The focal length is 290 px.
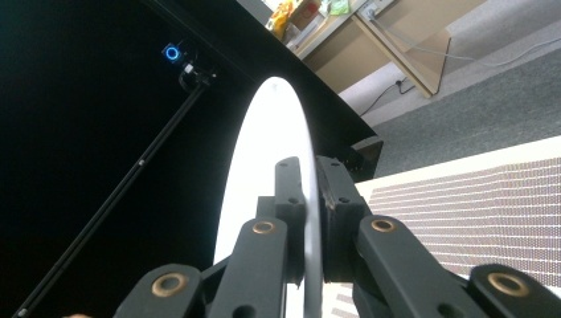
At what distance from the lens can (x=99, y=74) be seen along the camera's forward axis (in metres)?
1.25

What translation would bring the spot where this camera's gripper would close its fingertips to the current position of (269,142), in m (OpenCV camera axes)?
(-0.017, -0.019, 0.102)

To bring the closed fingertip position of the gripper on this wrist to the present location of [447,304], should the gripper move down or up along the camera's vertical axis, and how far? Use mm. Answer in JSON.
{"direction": "down", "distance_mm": 17}

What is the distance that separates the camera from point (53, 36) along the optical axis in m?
1.18

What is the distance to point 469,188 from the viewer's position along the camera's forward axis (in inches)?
15.63

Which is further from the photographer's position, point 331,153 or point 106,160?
point 331,153

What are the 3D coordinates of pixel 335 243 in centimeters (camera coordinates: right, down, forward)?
(1.5, 2.2, 7.7)

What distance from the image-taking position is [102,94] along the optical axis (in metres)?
1.25

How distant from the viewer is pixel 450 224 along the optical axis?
38.7 centimetres

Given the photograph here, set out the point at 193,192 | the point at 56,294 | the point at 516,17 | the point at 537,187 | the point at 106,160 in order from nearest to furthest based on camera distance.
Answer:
the point at 537,187 → the point at 56,294 → the point at 106,160 → the point at 193,192 → the point at 516,17

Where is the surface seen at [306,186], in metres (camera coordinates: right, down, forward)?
(0.008, 0.008, 0.086)

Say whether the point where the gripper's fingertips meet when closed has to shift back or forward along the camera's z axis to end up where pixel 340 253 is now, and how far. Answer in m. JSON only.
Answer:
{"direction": "back", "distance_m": 0.035}

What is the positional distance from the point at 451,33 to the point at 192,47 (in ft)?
5.44

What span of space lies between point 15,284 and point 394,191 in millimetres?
1260

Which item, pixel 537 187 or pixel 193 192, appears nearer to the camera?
pixel 537 187

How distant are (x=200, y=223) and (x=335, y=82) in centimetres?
121.8

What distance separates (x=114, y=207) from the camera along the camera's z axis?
1.16m

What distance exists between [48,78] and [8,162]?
0.36m

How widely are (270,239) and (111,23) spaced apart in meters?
1.60

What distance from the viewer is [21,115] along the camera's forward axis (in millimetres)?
1089

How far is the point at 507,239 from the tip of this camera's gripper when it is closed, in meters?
0.33

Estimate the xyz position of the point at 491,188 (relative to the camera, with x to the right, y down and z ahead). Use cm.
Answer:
(27.4, 3.8, 37.1)

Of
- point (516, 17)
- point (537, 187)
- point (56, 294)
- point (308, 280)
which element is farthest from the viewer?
point (516, 17)

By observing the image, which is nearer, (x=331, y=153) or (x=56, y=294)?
(x=56, y=294)

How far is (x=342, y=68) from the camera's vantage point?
5.841 feet

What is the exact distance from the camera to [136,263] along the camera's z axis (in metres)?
1.17

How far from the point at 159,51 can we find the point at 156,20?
15.7 centimetres
